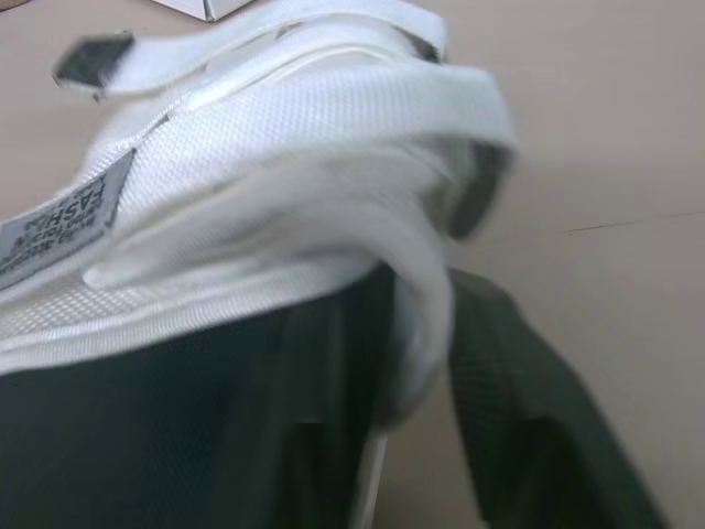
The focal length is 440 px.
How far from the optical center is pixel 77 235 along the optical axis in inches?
3.45

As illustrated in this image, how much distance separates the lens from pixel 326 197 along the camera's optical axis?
6.7 centimetres

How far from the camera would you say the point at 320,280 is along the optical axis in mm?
72

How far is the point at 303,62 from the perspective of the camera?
9.3 centimetres

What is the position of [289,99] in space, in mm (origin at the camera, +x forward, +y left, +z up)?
(70, 10, 26)

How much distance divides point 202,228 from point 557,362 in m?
0.059

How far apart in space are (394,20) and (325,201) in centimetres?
6.7

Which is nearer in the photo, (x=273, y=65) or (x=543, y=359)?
(x=543, y=359)

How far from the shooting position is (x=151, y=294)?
8.3 cm

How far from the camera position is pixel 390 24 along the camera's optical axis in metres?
0.108

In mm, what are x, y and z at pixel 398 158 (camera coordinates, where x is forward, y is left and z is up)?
(68, -7, 17)

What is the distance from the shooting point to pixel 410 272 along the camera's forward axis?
6.8cm

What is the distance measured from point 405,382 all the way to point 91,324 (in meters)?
0.067

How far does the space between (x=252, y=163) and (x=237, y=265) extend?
0.018 m

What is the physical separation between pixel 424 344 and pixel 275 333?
0.024 m

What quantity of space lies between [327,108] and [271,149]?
11mm

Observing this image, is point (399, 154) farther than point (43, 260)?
No

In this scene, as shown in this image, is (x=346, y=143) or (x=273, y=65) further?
(x=273, y=65)

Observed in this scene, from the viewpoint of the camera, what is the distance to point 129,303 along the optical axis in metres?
0.086

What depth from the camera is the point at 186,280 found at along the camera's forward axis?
79 millimetres

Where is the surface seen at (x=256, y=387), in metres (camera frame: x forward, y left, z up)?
(0.060, 0.014, -0.017)
